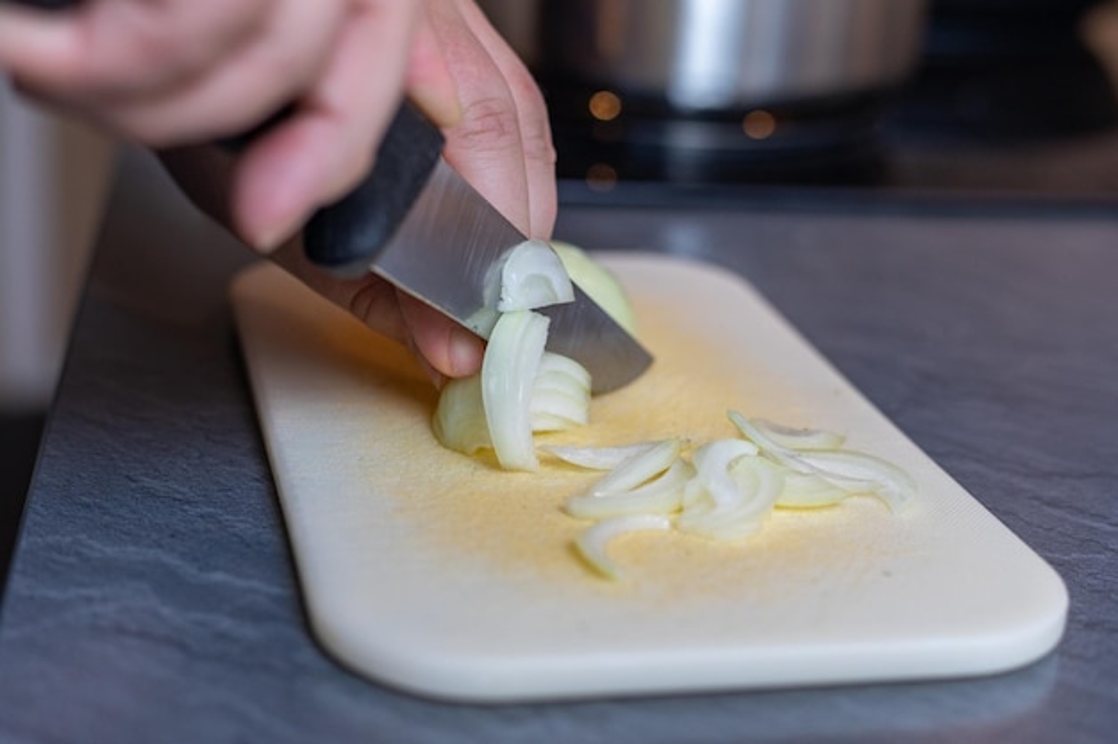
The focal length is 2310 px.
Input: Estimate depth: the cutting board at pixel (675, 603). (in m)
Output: about 0.648 metres
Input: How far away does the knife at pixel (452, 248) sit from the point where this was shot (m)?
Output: about 0.723 metres
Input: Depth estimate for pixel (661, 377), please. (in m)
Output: about 0.826 metres
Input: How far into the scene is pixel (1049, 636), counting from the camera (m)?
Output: about 0.650 metres
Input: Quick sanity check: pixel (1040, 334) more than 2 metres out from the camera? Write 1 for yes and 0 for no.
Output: 0
